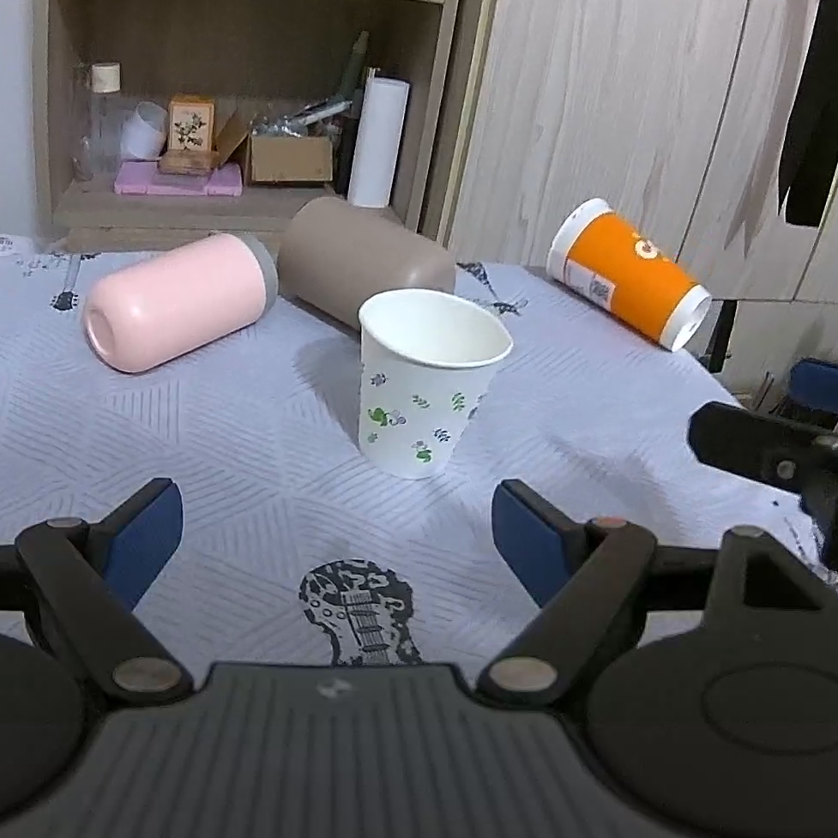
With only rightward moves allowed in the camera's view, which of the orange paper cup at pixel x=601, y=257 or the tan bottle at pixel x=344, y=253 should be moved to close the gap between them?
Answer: the tan bottle
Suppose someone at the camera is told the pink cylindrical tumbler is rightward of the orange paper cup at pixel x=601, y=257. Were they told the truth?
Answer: no
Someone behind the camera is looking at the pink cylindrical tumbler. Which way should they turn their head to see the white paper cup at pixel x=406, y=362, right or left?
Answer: right
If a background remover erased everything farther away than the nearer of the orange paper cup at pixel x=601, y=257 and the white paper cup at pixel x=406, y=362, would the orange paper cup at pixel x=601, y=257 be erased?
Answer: yes
